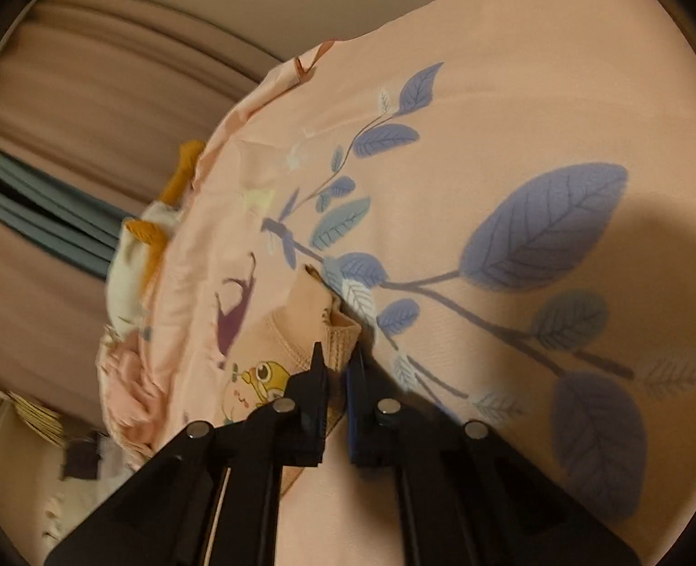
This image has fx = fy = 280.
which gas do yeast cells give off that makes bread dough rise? carbon dioxide
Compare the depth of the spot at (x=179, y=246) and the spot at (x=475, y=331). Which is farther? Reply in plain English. The spot at (x=179, y=246), it's more distant.
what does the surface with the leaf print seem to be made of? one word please fabric
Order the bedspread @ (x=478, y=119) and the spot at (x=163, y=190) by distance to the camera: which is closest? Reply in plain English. Closer: the bedspread @ (x=478, y=119)
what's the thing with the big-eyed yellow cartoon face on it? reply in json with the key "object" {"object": "sock"}
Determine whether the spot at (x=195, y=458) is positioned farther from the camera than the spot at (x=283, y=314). nope
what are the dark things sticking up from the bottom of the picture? the gripper's jaws
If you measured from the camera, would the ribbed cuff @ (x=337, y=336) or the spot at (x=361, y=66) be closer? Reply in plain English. The nearer one is the ribbed cuff @ (x=337, y=336).
